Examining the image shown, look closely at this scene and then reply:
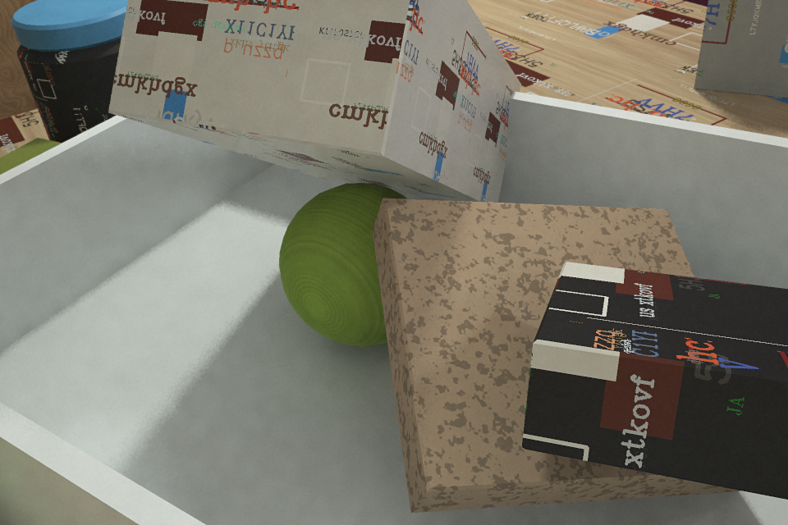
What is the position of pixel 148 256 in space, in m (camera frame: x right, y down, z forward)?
(-0.130, -0.003, 0.402)

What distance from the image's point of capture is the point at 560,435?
174mm

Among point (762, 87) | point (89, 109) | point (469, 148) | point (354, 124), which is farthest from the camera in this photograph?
point (762, 87)

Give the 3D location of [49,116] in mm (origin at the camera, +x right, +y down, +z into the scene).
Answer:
(-203, -86, 448)

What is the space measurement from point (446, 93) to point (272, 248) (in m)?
0.168

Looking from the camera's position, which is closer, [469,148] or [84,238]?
[469,148]

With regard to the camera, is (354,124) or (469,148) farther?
(469,148)

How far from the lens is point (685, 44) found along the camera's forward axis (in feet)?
1.936

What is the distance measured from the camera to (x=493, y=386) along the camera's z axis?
0.236m

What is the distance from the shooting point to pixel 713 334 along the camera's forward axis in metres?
0.181

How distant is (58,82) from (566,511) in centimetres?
35.5

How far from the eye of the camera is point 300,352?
0.331 meters

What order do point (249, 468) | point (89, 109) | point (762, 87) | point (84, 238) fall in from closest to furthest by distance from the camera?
point (249, 468), point (84, 238), point (89, 109), point (762, 87)

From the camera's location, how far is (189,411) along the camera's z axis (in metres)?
0.308

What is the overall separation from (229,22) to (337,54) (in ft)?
0.126

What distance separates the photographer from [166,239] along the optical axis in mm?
414

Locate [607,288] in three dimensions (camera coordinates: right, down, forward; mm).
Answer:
(61, 7, 216)

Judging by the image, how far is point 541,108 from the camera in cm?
35.1

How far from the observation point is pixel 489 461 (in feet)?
0.726

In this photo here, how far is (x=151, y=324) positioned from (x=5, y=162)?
13.4 centimetres

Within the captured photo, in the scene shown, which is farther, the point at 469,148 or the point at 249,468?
the point at 469,148

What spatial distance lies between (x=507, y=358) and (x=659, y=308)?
0.191 feet

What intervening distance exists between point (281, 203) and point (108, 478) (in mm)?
260
